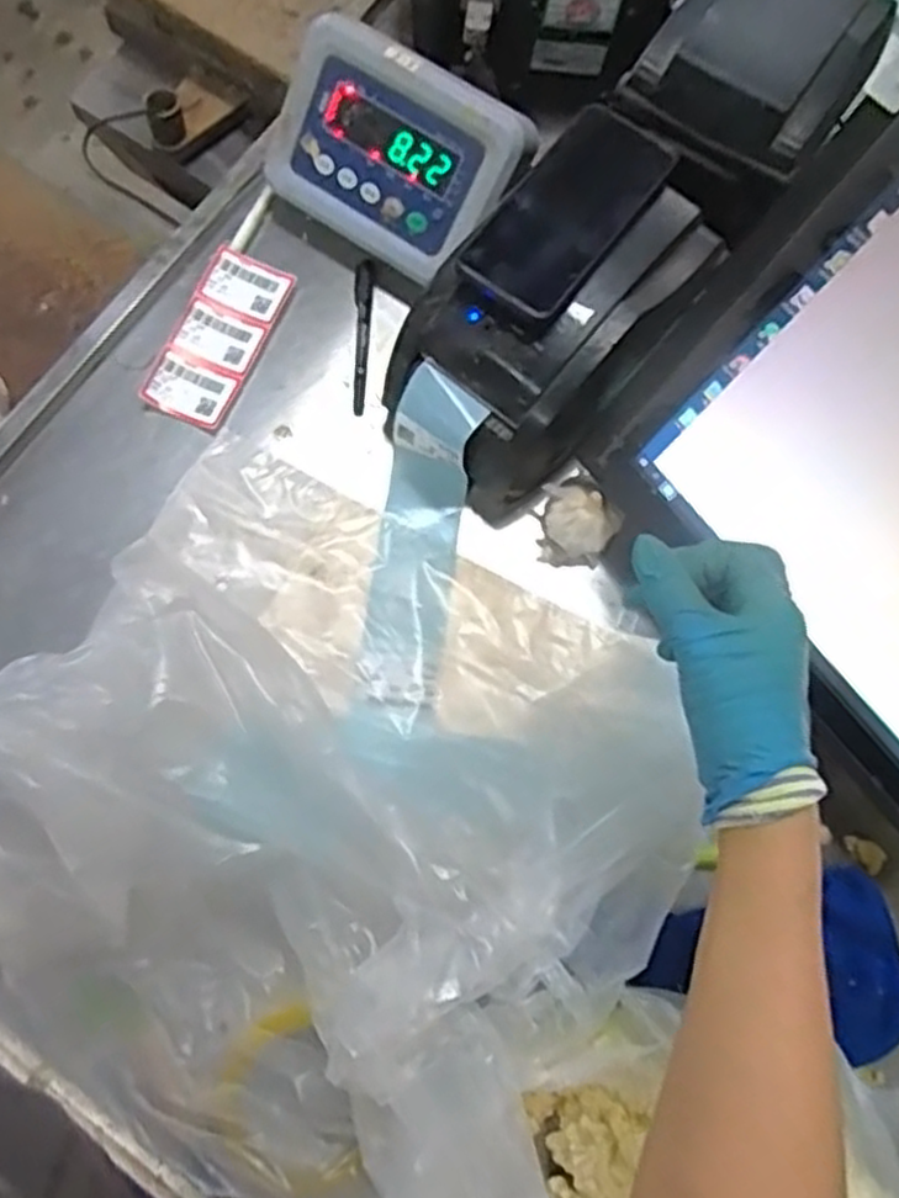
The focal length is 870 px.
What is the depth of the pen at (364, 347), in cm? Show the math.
Edge pixels: (365, 258), (363, 415)
Real size parallel to the image plane ~ 13.3 cm
Apparent size = sqrt((365 - 363)**2 + (415 - 258)**2) = 157 px
Distance = focal length * real size / apparent size = 870 * 13.3 / 157 = 73.7 cm
